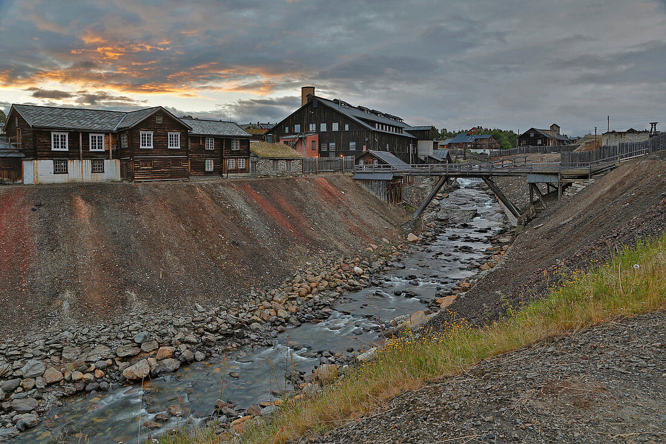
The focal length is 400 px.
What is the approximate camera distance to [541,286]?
43.2 ft

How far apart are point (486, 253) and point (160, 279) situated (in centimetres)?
2469

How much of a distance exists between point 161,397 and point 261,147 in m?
44.5

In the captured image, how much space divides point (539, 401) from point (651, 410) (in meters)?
1.25

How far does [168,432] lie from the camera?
988 centimetres

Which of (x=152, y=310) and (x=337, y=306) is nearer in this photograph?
(x=152, y=310)

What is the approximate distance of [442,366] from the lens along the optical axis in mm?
7547

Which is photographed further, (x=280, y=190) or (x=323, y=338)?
(x=280, y=190)

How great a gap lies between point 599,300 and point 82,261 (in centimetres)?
2117

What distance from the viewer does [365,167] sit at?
49.3m

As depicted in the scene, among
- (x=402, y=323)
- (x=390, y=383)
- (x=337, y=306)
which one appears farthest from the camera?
(x=337, y=306)

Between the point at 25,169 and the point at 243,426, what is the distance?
2732 cm

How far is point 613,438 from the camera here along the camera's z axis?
4.63 metres

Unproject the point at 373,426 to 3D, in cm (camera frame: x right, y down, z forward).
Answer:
(62, 316, 621)

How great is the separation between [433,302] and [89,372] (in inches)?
617

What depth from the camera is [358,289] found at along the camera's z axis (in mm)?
25156

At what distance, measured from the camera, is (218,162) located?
132 feet

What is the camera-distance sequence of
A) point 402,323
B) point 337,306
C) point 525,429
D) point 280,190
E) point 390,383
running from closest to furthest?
1. point 525,429
2. point 390,383
3. point 402,323
4. point 337,306
5. point 280,190

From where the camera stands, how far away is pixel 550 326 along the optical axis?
8.16 meters

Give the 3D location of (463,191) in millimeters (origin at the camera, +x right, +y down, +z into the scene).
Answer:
(23294, -5513, 71625)

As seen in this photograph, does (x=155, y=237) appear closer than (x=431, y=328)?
No

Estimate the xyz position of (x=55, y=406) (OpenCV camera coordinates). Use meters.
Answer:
(-9.07, 6.03, 13.11)

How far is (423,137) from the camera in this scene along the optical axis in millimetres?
79750
